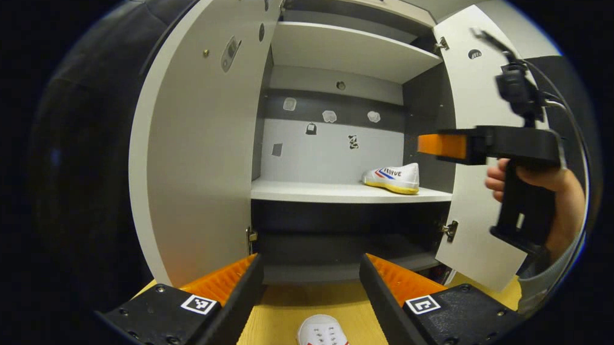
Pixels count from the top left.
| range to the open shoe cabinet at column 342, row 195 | 0.334 meters. |
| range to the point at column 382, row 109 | 0.594 meters. |
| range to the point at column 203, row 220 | 0.136 meters. |
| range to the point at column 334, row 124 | 0.586 meters. |
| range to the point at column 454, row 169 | 0.367 meters. |
